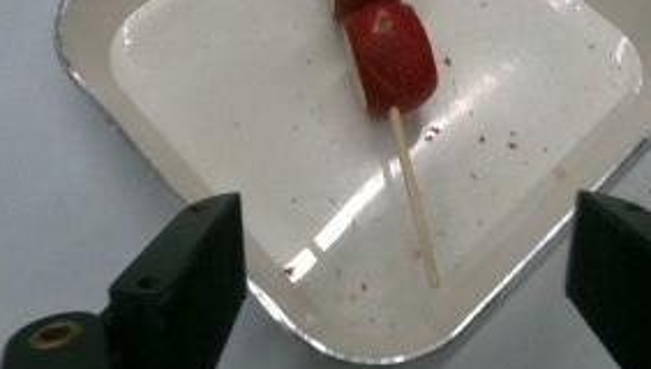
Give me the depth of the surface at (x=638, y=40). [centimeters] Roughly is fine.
16
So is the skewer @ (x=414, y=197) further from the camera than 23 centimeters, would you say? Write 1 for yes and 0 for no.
0
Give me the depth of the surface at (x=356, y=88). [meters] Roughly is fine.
0.16
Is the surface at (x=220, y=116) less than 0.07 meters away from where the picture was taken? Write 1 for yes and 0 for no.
0
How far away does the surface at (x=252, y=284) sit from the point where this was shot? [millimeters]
120
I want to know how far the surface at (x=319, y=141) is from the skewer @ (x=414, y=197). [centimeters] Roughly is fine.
3
